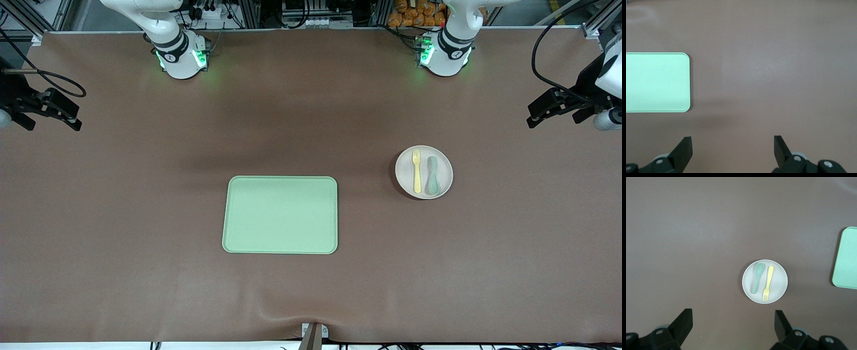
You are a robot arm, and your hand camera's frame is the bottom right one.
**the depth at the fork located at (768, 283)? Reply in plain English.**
It's about 62.9 centimeters away.

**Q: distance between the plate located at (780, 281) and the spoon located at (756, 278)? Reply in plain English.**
Roughly 11.3 centimeters.

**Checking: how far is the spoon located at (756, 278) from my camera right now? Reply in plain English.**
It's 62.8 centimeters away.

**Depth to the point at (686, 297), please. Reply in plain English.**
65.2 centimeters from the camera.

